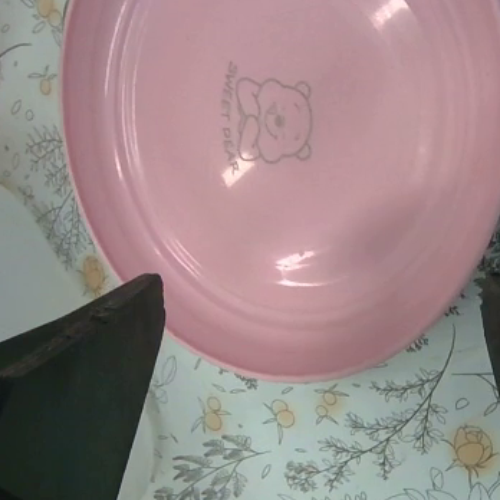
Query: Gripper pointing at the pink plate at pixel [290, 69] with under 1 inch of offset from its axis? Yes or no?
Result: Yes.
